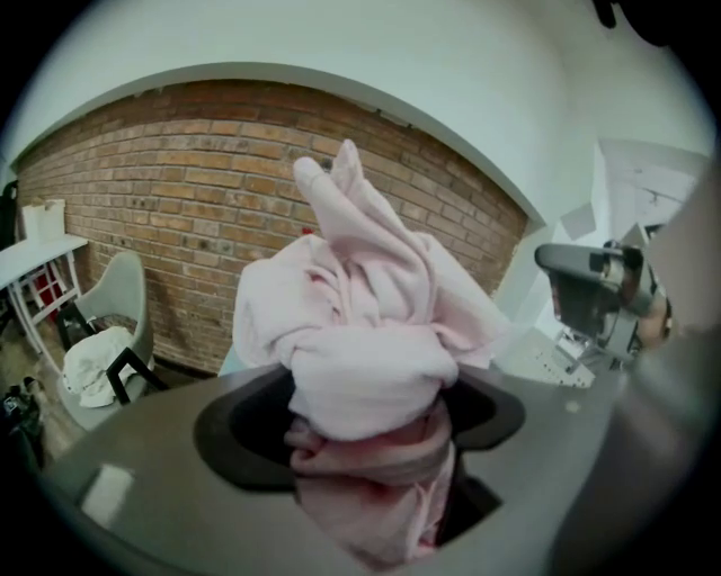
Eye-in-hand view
Question: Tell me which of the surface at (486, 280) and the surface at (233, 272) sits nearer to the lens.
Answer: The surface at (233, 272)

Question: which is deeper the surface at (215, 312) or the surface at (466, 227)
Answer: The surface at (466, 227)

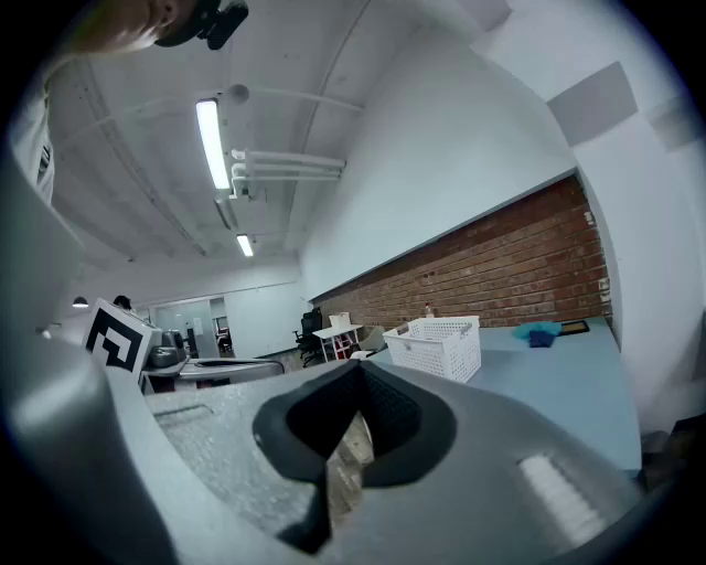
Question: Tell me which of the surface at (357, 352) and the surface at (291, 342) sits nearer to the lens.
Answer: The surface at (357, 352)

Question: which is deeper the surface at (318, 297) or the surface at (402, 168)
Answer: The surface at (318, 297)

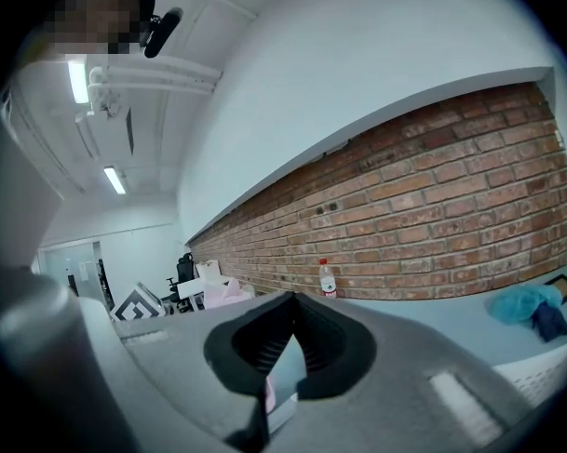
Question: Tell me which of the surface at (410, 237) and the surface at (231, 130) sits nearer to the lens.
Answer: The surface at (410, 237)

Question: which is deeper the surface at (378, 219) or the surface at (184, 193)
Answer: The surface at (184, 193)

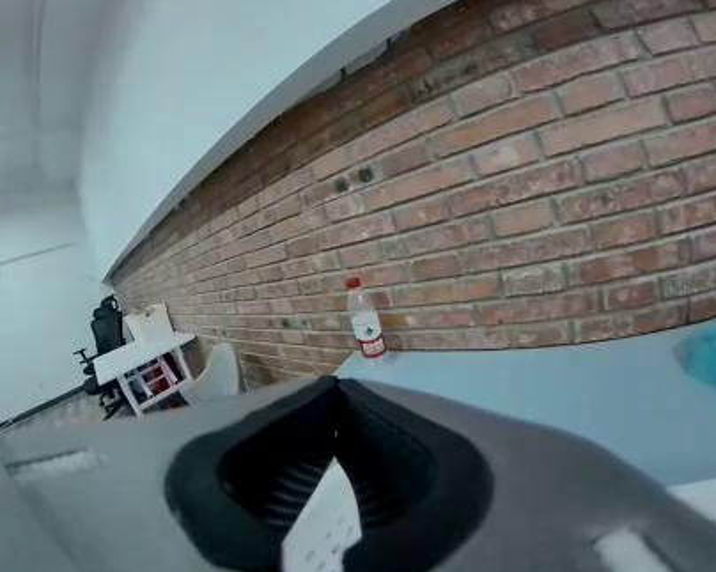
Question: Tell me which of the surface at (505, 388) and the surface at (179, 310) sits nearer to the lens.
Answer: The surface at (505, 388)

Question: which is deeper the surface at (183, 273) or the surface at (179, 222)
Answer: The surface at (183, 273)

